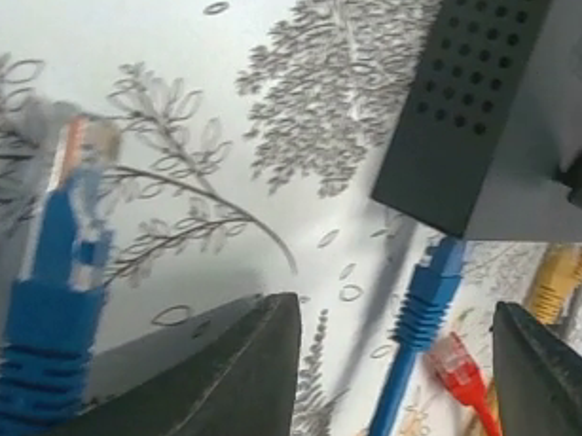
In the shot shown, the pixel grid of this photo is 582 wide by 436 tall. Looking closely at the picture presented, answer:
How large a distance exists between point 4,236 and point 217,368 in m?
0.033

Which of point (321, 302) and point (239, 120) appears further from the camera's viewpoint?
point (321, 302)

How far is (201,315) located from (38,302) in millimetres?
49

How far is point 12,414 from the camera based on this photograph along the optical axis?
9.6 cm

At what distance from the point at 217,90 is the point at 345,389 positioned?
0.107 metres

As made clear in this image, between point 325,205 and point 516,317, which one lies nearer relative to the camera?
point 516,317

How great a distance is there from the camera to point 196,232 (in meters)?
0.131

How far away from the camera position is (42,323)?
0.309 feet

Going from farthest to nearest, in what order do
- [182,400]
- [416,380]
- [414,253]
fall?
[416,380] > [414,253] > [182,400]

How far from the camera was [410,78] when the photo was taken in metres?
0.165

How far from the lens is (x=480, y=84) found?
0.158 m

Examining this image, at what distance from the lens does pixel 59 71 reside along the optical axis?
0.326ft

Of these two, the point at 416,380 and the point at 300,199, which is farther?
the point at 416,380

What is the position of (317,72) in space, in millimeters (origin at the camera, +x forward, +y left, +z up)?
(139, -5, 27)

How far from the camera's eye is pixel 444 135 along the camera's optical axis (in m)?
0.163

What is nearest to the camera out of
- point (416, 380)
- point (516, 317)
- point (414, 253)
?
point (516, 317)

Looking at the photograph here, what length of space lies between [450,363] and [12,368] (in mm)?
165

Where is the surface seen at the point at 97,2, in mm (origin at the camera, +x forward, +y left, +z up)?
(99, 24, 27)

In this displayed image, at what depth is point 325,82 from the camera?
5.58 inches

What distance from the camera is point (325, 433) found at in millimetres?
201

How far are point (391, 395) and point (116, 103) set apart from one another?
113 millimetres

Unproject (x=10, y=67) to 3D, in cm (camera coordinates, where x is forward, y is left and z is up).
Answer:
(9.4, 3.3, 1.8)
